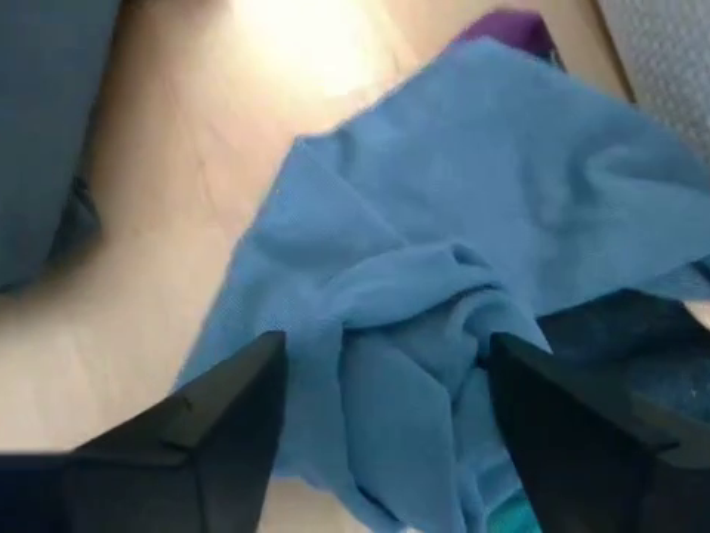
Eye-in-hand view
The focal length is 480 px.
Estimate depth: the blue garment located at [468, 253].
12.0 cm.
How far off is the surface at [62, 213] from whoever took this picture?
13.0 cm.
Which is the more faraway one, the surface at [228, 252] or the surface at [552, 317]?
The surface at [228, 252].
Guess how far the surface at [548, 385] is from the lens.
8.0 cm.
